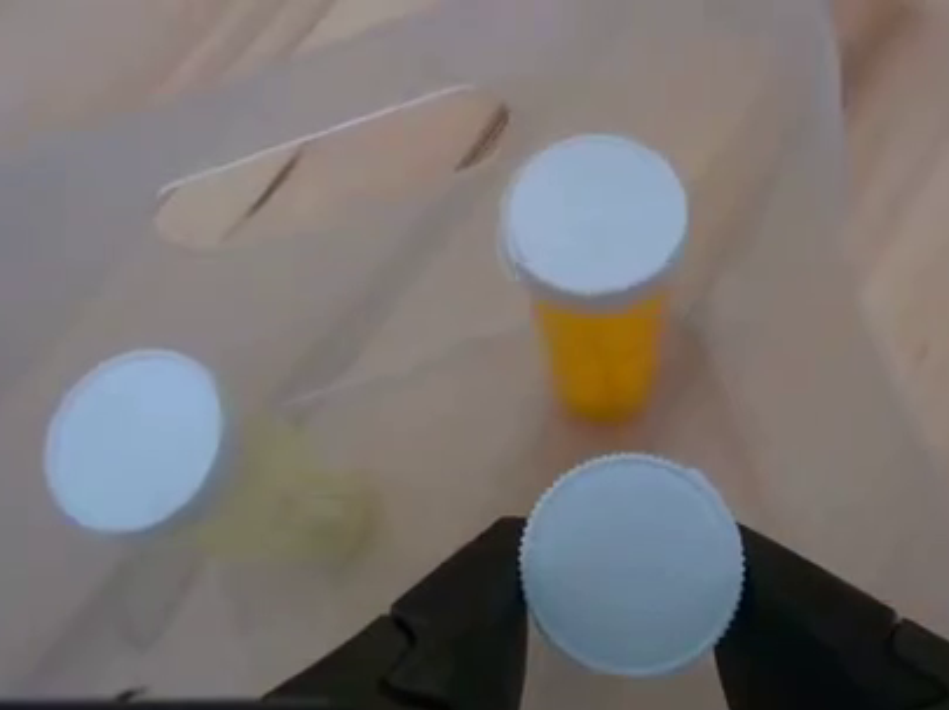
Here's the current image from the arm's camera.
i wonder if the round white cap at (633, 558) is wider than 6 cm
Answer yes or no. no
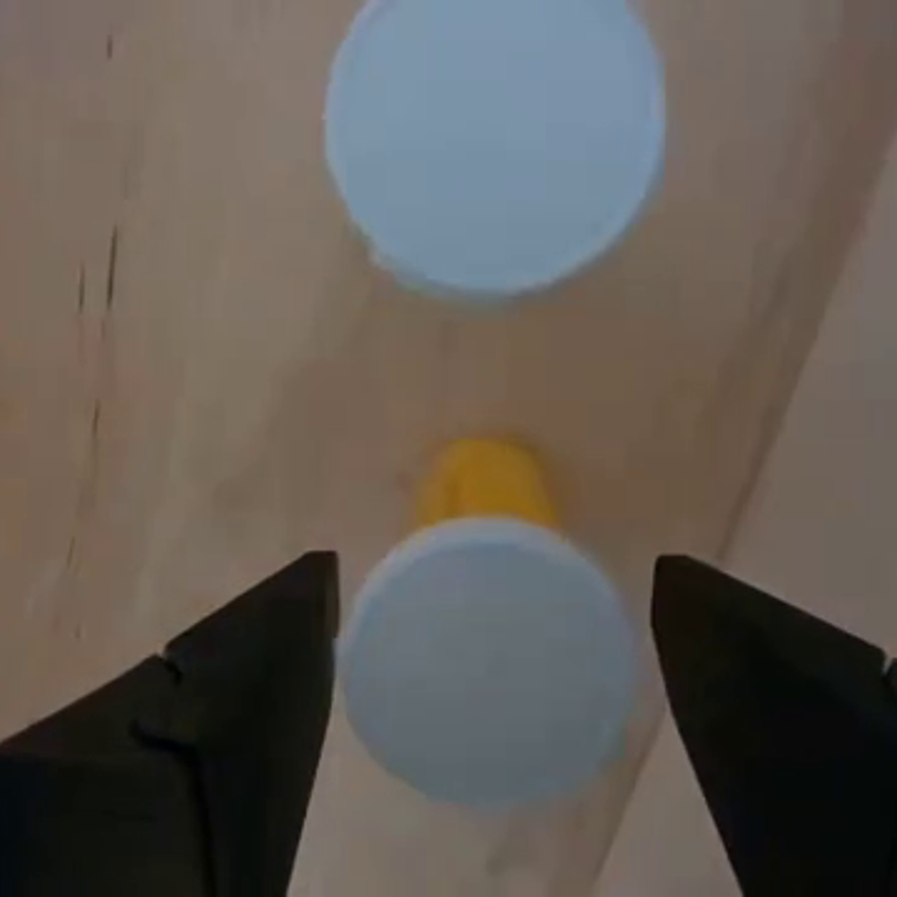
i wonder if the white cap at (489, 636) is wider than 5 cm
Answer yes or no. no
